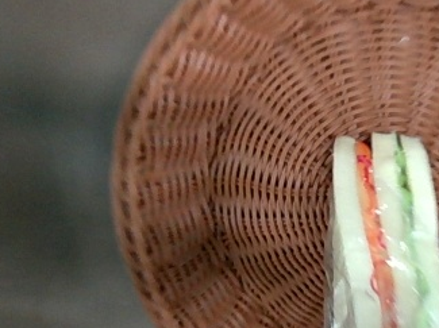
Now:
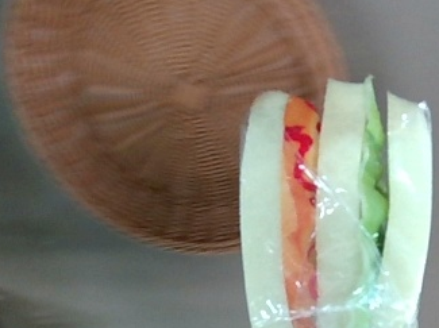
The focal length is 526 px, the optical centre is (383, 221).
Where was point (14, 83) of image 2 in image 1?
[135, 127]
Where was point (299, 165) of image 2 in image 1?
moved
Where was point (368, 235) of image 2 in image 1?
moved
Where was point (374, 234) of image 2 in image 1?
moved
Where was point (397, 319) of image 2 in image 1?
moved
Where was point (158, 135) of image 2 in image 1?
[317, 251]
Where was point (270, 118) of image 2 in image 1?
moved
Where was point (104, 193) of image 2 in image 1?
[208, 324]
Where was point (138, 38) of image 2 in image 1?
[346, 104]
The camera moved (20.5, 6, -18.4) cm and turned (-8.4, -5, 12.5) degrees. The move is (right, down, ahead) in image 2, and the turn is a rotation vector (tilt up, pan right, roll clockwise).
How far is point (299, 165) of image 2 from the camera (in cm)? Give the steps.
Same point in image 1: it moved, so can't triangulate
Depth ≈ 13.2 cm
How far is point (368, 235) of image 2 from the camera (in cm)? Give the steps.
Same point in image 1: it moved, so can't triangulate
Depth ≈ 13.1 cm
